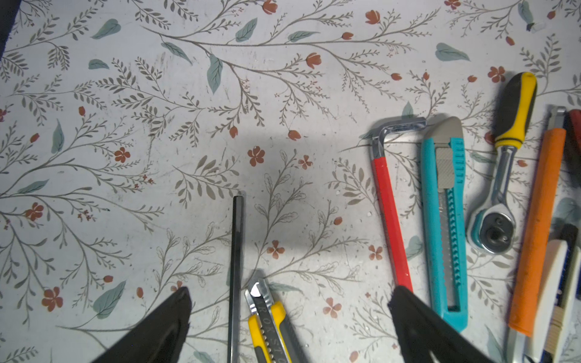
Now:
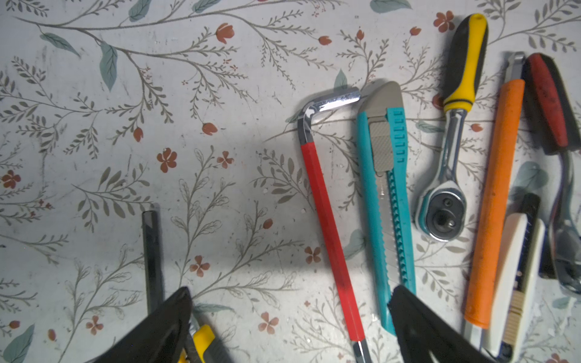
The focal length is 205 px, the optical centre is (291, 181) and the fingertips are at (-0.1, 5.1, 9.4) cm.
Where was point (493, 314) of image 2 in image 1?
[536, 324]
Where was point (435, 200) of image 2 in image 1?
[489, 218]
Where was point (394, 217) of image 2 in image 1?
[451, 229]
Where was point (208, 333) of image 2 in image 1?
[282, 308]
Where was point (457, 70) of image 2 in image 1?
[509, 114]
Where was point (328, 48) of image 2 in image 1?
[398, 83]
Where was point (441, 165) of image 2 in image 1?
[492, 190]
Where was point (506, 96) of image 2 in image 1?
[549, 140]
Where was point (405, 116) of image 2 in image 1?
[464, 146]
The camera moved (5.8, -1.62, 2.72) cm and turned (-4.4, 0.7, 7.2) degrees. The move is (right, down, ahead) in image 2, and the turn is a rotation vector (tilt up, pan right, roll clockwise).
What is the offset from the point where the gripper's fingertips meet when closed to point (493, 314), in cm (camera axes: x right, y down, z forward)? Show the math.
In image 1: (536, 324)
Lens distortion: small
Corrected for the turn = (536, 324) rotated by (4.4, -0.7, -7.2) degrees = (534, 271)
Shift in y = 271 - 314 = -43 px
Pixels from centre = 271 - 181 = 90 px
Depth = (focal length × move down - pixels from centre × move ahead) / shift = (205 × (-1.62) - 90 × 2.72) / (-43) = (-332.1 - 244.8) / (-43) = -576.9 / (-43) = 13.4 cm
Right of the camera ≈ 13.3 cm
Down from the camera ≈ 8.1 cm
Offset = (right, down, depth) - fingertips = (13.3, 8.1, 13.4) - (-0.1, 5.1, 9.4) = (13.4, 3.0, 4.0) cm
Would the fingertips close on that exact spot? no
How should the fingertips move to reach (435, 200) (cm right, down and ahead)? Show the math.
In image 1: (489, 218)
Lens distortion: small
Corrected for the turn = (489, 218) rotated by (4.4, -0.7, -7.2) degrees = (485, 177)
Shift in x = 485 - 435 = 50 px
Pixels from centre = 485 - 291 = 194 px
Depth = (focal length × move right - pixels from centre × move ahead) / shift = (205 × 5.8 - 194 × 2.72) / 50 = (1189 - 527.68) / 50 = 661.32 / 50 = 13.2 cm
Right of the camera ≈ 9.4 cm
Down from the camera ≈ 1.1 cm
Offset = (right, down, depth) - fingertips = (9.4, 1.1, 13.2) - (-0.1, 5.1, 9.4) = (9.5, -4.0, 3.8) cm
Would the fingertips close on that exact spot? no
